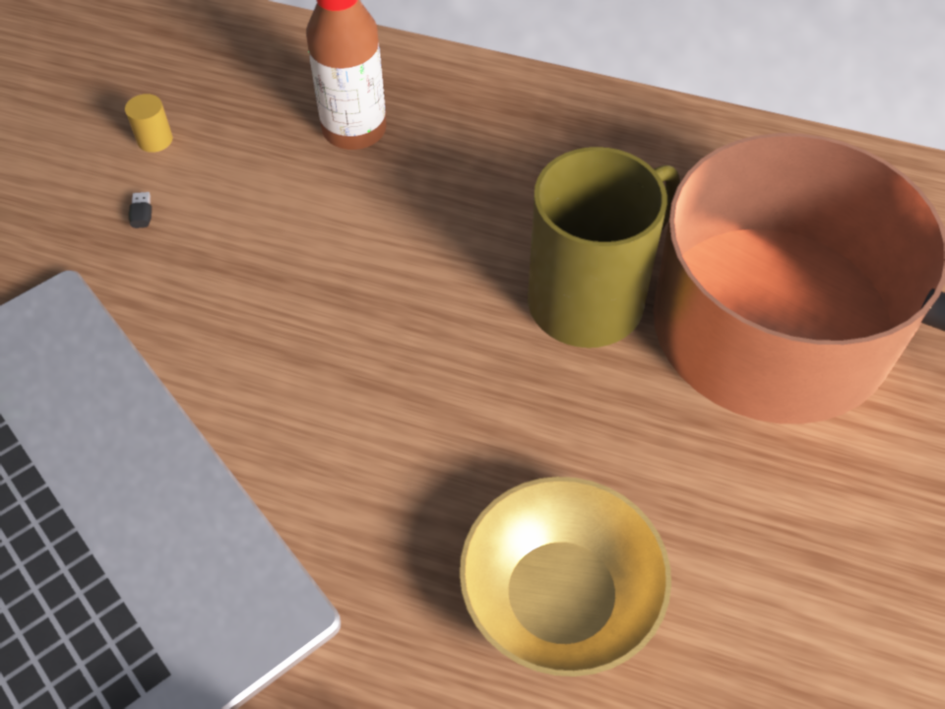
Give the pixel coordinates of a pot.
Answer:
[795, 275]

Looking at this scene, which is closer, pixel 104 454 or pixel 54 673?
pixel 54 673

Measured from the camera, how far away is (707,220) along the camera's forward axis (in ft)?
2.48

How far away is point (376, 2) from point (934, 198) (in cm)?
177.1

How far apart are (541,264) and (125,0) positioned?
494 millimetres

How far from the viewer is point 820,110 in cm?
216.2

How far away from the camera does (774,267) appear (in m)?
0.76

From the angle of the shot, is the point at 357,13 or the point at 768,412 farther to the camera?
the point at 357,13

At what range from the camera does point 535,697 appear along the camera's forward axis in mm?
600

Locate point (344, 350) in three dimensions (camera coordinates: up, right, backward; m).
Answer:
(0.003, -0.087, -0.730)

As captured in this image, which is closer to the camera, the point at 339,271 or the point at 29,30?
the point at 339,271

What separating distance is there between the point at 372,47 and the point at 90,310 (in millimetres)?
270

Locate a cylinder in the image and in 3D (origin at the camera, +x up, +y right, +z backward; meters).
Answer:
(149,122), at (0.175, -0.244, -0.809)

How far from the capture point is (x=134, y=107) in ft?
2.66

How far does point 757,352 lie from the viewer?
63.9 cm

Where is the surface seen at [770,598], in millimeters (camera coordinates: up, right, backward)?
(-143, 175, -631)

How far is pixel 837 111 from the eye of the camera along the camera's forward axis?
2.16 meters

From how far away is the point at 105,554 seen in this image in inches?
25.00

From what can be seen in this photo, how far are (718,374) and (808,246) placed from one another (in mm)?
157
